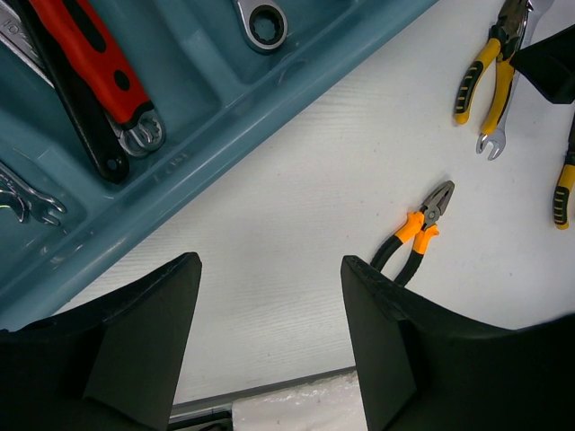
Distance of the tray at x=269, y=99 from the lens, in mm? About 216 millimetres from the camera.
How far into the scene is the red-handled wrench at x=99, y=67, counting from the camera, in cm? Estimated at 22.4 centimetres.
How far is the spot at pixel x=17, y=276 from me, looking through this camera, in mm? Maybe 247 millimetres.
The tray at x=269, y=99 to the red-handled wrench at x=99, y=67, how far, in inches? It comes to 4.4 inches.
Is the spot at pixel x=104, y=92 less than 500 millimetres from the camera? Yep
